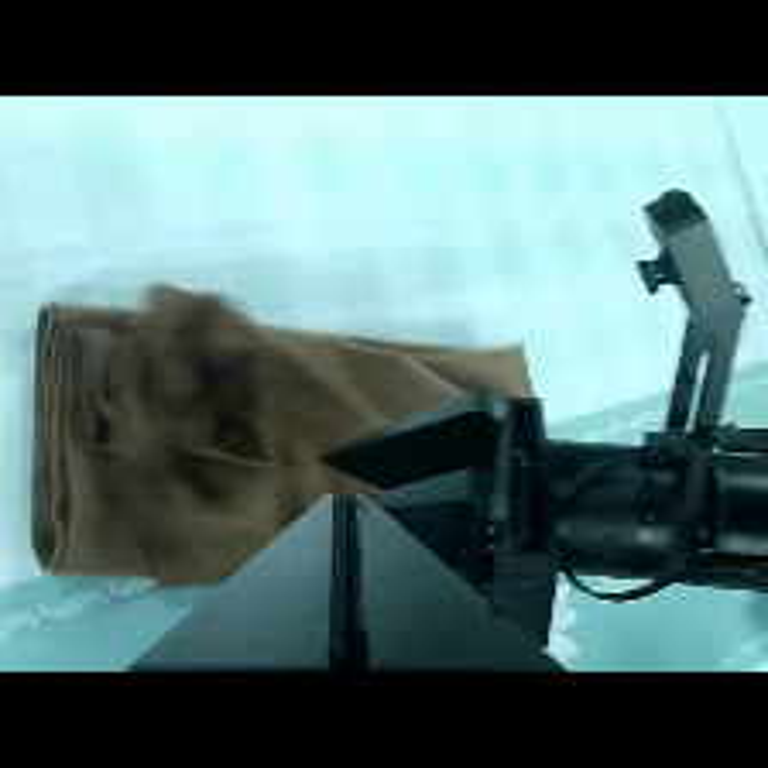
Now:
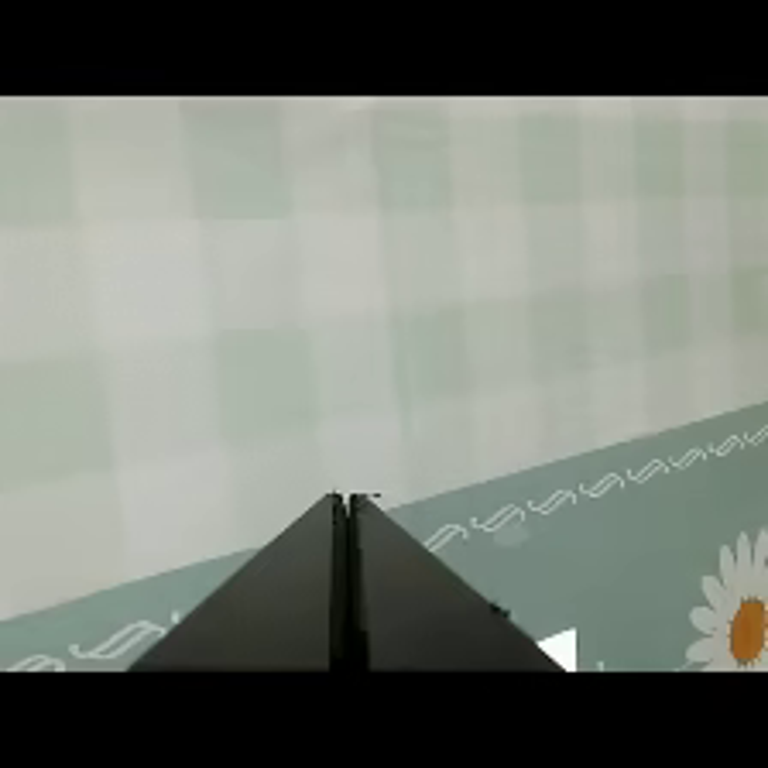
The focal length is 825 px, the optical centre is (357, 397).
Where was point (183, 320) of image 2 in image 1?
out of view
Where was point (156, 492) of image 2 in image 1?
out of view
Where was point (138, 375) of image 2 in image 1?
out of view
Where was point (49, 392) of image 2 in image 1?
out of view
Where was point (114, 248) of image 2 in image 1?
out of view
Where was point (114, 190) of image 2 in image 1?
out of view
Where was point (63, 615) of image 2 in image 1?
out of view
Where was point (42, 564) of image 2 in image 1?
out of view
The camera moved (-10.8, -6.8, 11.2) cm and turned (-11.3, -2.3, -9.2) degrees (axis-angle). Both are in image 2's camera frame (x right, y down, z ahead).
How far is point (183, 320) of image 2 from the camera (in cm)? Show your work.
In image 1: out of view, so can't triangulate
Depth by eye ≈ 28.6 cm
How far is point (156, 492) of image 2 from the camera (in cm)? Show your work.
In image 1: out of view, so can't triangulate
Depth by eye ≈ 28.4 cm
